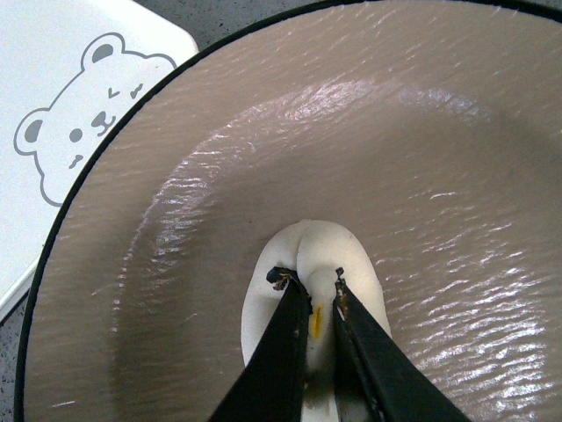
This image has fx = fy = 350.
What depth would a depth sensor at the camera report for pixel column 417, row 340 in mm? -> The depth is 109 mm.
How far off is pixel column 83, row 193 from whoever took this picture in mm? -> I'd say 134 mm.
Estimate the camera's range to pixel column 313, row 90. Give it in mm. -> Maybe 135 mm.
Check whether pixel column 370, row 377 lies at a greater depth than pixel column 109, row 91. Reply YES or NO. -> NO
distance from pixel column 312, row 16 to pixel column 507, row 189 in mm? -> They're about 91 mm apart.
